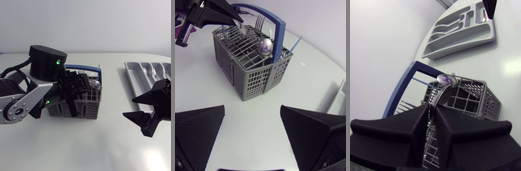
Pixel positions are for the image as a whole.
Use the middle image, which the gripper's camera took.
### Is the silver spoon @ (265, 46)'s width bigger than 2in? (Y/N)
N

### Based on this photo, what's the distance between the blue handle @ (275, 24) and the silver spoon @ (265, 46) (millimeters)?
48mm

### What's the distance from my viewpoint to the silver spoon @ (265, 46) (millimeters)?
196mm

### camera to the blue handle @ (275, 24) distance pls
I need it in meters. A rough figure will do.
0.18m

